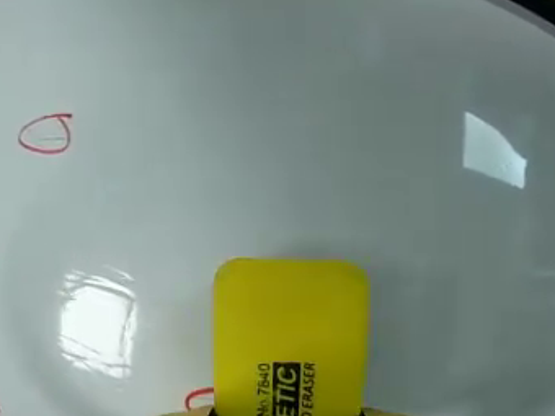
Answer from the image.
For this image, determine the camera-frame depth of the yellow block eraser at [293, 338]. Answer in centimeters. 9.2cm
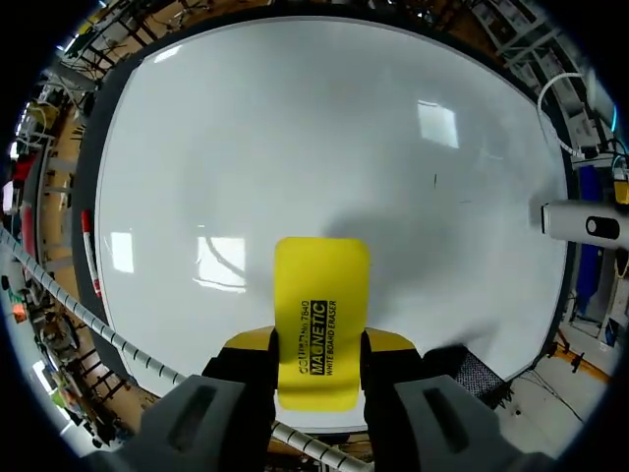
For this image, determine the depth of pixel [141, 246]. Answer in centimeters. 17.6cm
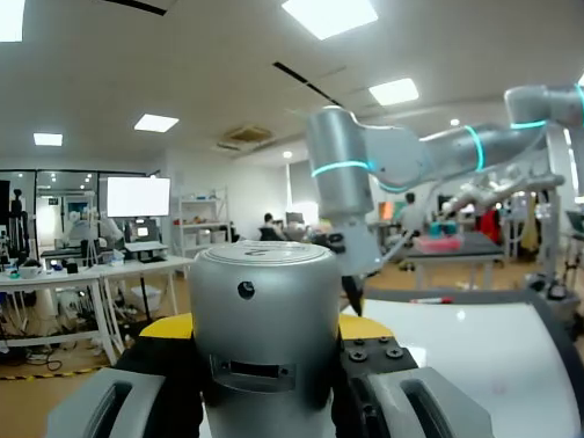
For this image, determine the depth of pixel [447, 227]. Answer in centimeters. 166.7cm
